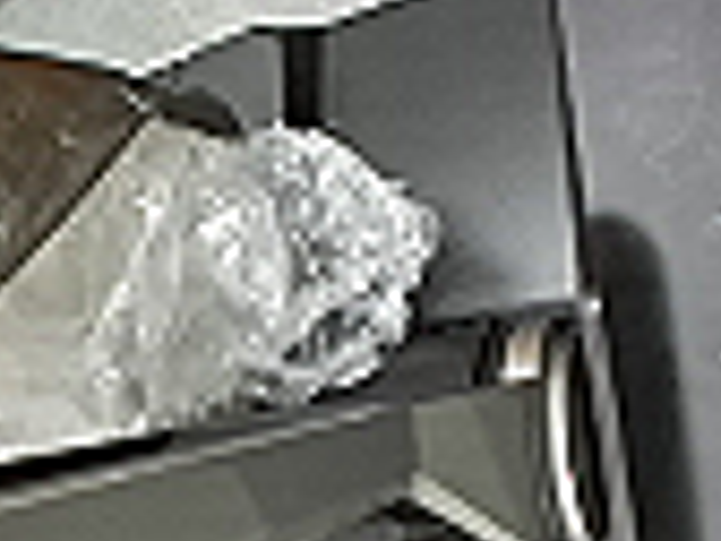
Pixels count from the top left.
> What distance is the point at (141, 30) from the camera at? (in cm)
100.4 cm
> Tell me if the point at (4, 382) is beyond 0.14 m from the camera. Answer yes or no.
Yes
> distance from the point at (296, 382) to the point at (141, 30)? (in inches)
30.4 in
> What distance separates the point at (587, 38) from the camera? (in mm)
428 mm
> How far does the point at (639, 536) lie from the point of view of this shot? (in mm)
352 mm
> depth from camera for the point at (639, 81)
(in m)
0.408 m
